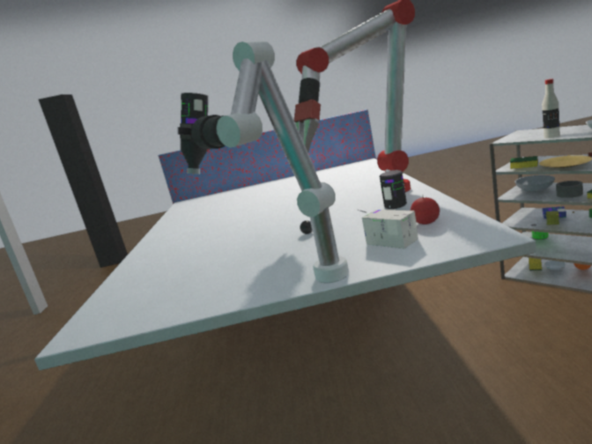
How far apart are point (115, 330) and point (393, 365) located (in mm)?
1071

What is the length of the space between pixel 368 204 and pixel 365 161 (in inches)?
33.81

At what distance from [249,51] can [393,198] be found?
68.5 centimetres

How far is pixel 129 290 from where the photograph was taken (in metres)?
1.186

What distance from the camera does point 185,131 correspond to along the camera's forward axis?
981mm

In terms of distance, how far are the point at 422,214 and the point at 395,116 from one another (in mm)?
489

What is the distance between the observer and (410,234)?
1.057 m

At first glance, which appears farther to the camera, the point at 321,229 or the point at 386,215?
the point at 386,215

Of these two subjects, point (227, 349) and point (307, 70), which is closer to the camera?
point (307, 70)

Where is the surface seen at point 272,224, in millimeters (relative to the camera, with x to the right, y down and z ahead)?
(-79, 7, 1508)

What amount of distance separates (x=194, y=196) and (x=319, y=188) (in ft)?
4.983

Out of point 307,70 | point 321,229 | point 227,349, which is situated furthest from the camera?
point 227,349

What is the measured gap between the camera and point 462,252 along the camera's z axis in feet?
3.121

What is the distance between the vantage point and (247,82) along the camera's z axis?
0.851m

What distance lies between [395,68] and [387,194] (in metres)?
0.445

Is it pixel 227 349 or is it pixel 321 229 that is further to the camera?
pixel 227 349

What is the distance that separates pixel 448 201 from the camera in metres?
1.325

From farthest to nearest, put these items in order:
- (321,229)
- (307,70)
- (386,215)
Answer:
1. (307,70)
2. (386,215)
3. (321,229)

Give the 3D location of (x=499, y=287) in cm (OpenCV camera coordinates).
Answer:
(95.8, 30.8, 201.3)

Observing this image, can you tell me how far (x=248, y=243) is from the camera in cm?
135.4

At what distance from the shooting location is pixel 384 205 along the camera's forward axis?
1391 millimetres

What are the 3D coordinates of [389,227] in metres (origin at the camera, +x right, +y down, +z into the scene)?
(0.228, 0.014, 1.051)

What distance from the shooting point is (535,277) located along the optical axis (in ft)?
6.561
